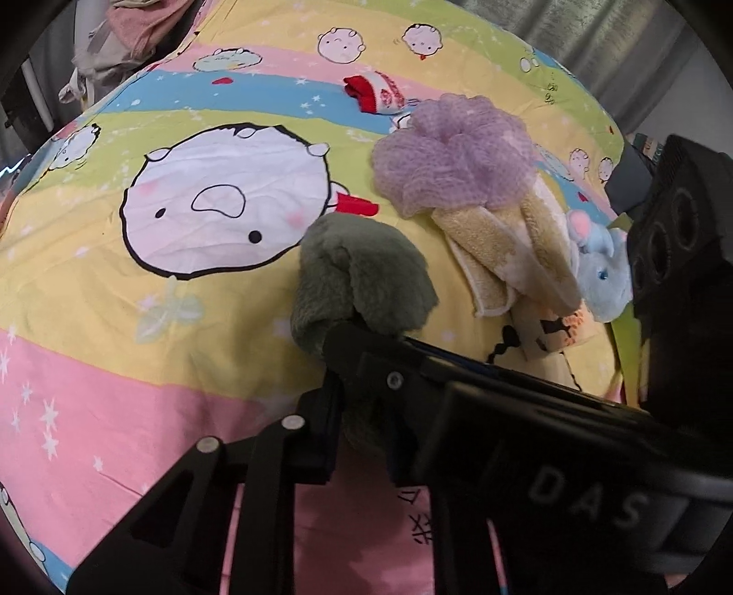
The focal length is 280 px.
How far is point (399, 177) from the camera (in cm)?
16.5
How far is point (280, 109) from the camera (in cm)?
21.4
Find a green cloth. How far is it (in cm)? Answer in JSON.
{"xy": [358, 279], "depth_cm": 10.4}
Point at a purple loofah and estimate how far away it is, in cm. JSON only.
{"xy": [454, 156], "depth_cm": 14.9}
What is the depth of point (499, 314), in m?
0.163
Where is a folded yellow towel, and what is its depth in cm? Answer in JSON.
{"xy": [509, 256], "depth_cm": 14.8}
